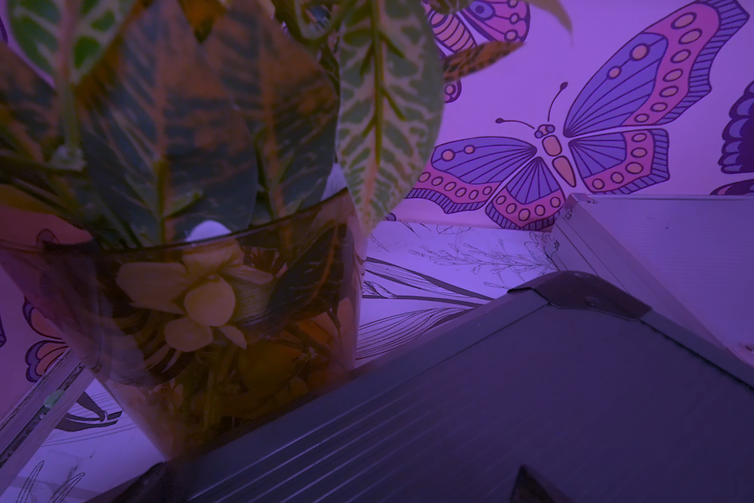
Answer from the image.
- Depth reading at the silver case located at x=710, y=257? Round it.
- 27 centimeters
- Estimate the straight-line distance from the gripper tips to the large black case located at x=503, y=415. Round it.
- 7 centimeters
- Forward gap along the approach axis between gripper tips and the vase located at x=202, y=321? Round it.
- 4 centimeters
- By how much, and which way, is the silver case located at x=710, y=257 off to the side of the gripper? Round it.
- right: 29 centimeters
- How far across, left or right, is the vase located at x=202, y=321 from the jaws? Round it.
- left: 5 centimeters
